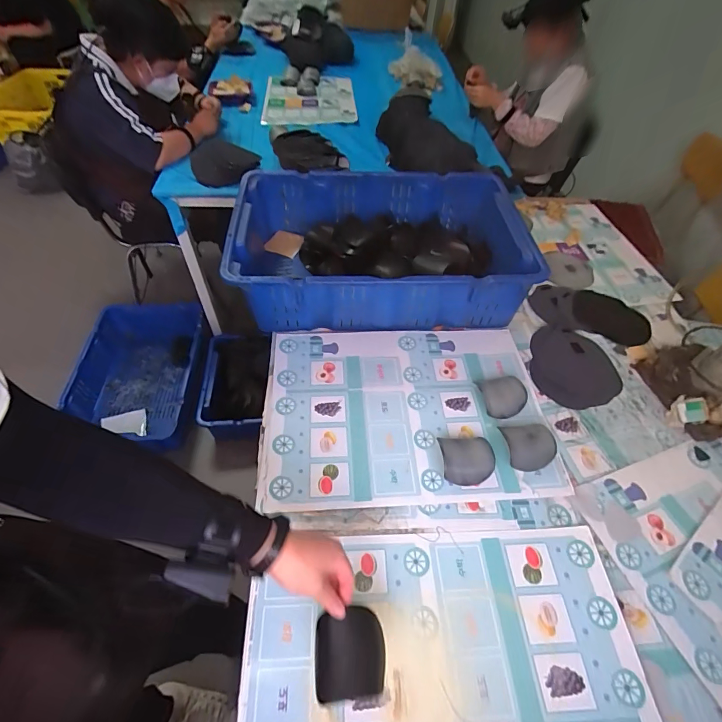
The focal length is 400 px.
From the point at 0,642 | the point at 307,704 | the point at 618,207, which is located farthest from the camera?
the point at 618,207

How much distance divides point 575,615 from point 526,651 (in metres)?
0.097

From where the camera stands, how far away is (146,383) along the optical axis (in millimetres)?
1731

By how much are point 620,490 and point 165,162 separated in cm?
160.9

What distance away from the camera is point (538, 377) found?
0.878m

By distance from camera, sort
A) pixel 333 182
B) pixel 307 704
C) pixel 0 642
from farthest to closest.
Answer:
pixel 333 182
pixel 307 704
pixel 0 642

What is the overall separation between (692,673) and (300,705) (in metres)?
0.544

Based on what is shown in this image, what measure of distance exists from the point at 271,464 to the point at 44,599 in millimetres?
358

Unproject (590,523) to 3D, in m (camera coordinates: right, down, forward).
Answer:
(0.391, 0.277, 0.680)

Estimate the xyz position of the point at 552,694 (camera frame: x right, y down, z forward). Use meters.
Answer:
(0.256, 0.445, 0.531)

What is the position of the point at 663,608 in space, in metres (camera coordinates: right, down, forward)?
(0.460, 0.377, 0.605)

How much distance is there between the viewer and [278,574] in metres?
0.449

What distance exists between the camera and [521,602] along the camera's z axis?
598 mm

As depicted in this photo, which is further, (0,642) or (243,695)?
(243,695)

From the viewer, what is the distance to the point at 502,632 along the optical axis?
1.861 ft

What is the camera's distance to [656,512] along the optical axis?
700mm

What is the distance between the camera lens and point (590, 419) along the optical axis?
814 mm

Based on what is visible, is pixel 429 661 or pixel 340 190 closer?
pixel 429 661

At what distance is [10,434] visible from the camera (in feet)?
1.138

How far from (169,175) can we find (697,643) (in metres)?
1.716

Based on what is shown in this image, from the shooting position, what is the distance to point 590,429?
801mm

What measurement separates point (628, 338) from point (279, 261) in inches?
35.96

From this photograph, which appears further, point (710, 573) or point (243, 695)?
point (710, 573)
